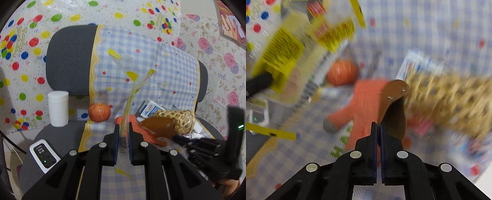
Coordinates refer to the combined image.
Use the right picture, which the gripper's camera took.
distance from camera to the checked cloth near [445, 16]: 0.219 m.
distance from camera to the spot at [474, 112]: 0.126 m.
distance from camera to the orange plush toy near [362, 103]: 0.264 m.
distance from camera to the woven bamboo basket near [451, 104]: 0.146 m.
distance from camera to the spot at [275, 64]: 0.131 m.
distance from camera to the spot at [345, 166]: 0.072 m.
